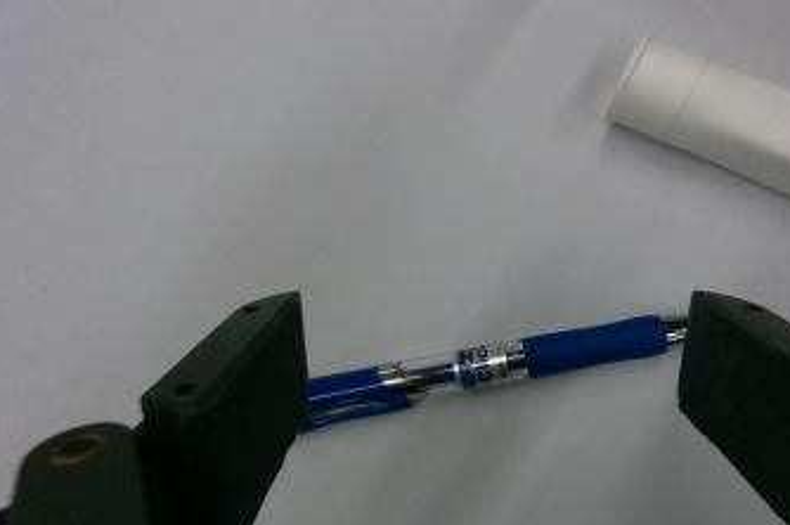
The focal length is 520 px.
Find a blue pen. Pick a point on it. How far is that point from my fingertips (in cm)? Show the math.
Where the fingertips would meet: pixel (497, 318), depth ≈ 11.4 cm
Blue pen: pixel (374, 391), depth ≈ 15.0 cm
Forward = object depth - fingertip depth = 15.0 - 11.4 = 3.6 cm
Right of the fingertips ≈ -3.3 cm
Down from the fingertips ≈ 2.4 cm
Straight-line distance = sqrt(forward^2 + right^2 + down^2) = sqrt(3.6^2 + (-3.3)^2 + 2.4^2) = 5.4 cm
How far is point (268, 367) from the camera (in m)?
0.083
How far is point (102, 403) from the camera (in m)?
0.174
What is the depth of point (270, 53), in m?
0.190
